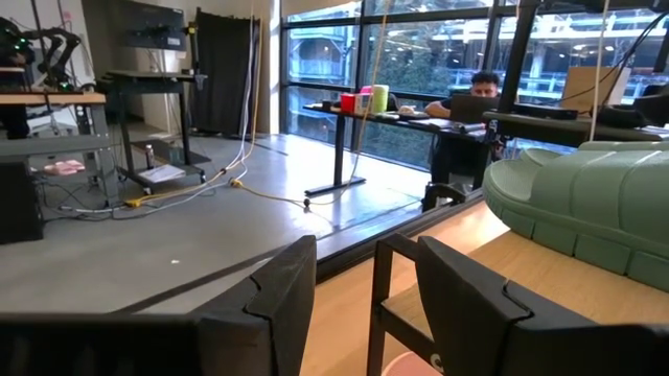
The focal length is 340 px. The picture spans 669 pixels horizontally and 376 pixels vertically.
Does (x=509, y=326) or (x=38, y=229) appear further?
(x=38, y=229)

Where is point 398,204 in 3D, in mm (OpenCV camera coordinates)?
(521, 109, 2903)

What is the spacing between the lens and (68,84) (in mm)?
2576

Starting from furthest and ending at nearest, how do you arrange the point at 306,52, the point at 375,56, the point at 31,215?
the point at 306,52, the point at 375,56, the point at 31,215

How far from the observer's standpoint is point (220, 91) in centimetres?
439.1

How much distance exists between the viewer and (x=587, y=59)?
257.4cm

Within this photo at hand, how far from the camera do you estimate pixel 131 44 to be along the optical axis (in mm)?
3119

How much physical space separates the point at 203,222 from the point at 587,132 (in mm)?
2220

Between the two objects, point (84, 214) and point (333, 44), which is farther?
point (333, 44)

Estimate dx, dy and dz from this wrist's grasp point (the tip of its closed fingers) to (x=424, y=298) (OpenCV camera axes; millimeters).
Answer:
(14, 11, -16)

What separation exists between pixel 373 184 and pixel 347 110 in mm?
1015

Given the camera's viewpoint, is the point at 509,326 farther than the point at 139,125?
No

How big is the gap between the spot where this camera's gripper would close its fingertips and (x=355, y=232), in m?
2.291

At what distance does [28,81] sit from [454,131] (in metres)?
2.872

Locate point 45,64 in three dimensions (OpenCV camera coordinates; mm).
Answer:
(-2080, -905, 2383)

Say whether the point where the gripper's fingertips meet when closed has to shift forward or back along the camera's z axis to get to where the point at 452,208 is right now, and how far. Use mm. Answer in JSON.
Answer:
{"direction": "forward", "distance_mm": 547}

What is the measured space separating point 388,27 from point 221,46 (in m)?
2.128

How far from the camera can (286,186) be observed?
3106 mm

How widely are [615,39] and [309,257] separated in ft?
10.053

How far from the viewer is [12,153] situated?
2.064 meters

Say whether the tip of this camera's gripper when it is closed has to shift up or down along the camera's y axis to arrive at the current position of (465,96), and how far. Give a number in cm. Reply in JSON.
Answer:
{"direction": "up", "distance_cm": 64.8}

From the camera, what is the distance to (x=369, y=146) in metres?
3.944

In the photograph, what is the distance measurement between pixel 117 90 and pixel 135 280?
171.6 centimetres

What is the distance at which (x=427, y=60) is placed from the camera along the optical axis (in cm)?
340.6

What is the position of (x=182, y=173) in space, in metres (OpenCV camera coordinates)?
(-1.425, -0.161, 3.092)

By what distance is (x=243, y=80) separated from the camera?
4461mm

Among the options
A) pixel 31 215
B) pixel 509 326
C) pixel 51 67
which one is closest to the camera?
pixel 509 326
